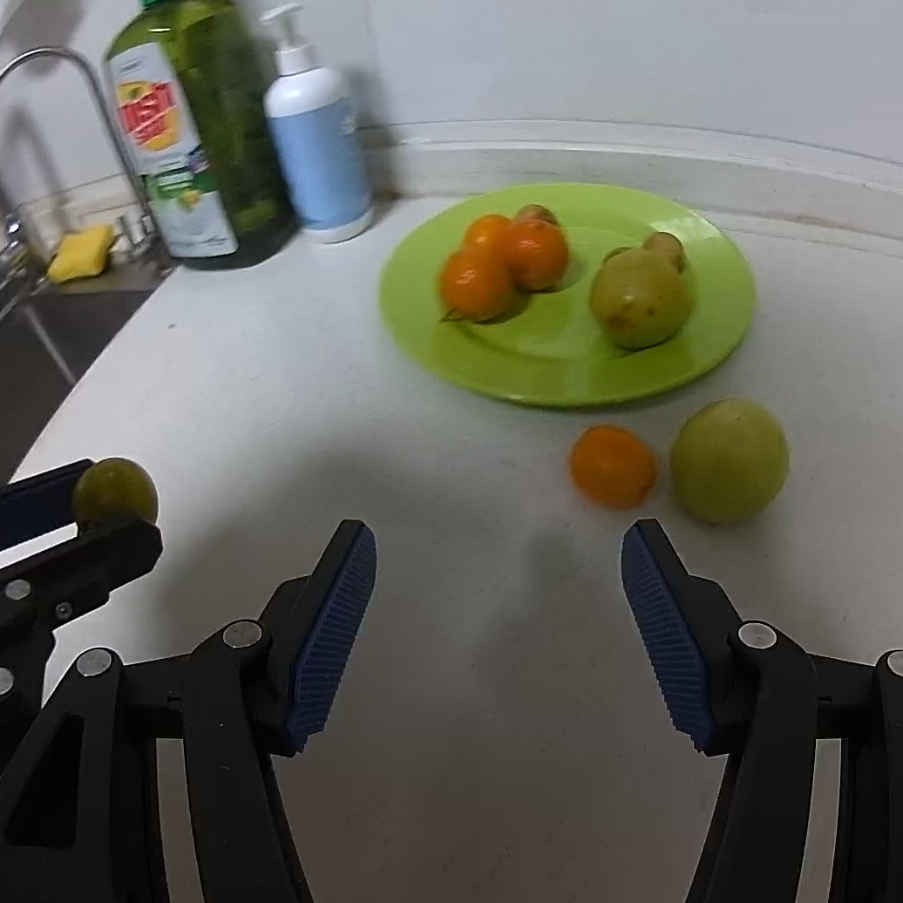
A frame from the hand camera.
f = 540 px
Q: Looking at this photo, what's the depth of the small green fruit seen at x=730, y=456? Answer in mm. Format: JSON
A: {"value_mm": 187}
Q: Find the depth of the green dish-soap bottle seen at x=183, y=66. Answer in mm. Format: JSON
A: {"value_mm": 267}
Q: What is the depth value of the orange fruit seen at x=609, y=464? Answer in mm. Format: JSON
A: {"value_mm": 206}
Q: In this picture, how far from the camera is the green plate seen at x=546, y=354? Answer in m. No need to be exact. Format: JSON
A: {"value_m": 0.28}
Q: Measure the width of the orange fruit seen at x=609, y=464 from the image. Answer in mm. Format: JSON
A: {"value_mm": 36}
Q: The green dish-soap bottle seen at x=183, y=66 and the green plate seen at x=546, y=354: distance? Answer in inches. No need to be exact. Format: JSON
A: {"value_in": 12}
